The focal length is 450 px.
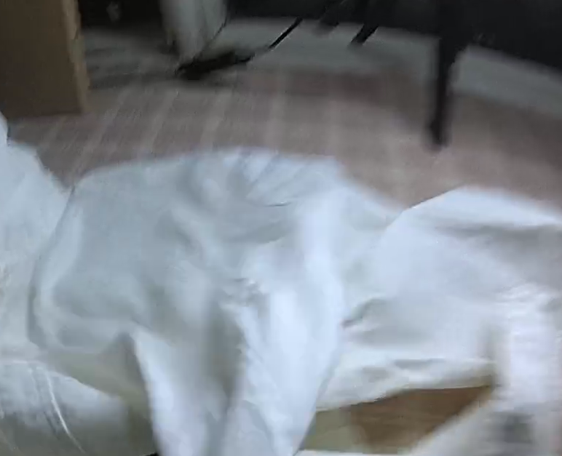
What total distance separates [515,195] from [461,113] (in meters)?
0.11

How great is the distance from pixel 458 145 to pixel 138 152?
0.27 meters

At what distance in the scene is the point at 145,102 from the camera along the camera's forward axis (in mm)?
428

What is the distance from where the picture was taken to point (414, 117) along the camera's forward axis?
39.4cm

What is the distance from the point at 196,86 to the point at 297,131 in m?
0.13

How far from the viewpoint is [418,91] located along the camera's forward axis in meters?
0.42

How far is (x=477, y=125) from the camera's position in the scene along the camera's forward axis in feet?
1.27

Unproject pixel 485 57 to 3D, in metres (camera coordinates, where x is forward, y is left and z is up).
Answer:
(0.453, -0.237, 0.201)

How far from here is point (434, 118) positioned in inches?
13.88

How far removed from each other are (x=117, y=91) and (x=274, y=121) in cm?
18.1

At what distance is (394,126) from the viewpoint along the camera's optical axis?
385 millimetres

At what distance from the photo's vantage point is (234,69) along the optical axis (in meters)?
0.46

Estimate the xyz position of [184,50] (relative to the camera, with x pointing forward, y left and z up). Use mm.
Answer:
(445, 93, 191)

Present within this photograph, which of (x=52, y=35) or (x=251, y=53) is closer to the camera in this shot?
(x=52, y=35)

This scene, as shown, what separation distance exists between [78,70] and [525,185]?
1.305 ft

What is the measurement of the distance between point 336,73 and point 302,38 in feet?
0.28

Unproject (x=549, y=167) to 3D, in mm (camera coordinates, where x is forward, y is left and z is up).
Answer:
(352, -242, 64)

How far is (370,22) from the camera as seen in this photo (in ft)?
1.49

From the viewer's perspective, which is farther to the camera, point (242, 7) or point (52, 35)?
point (242, 7)

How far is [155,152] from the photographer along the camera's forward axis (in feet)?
1.22
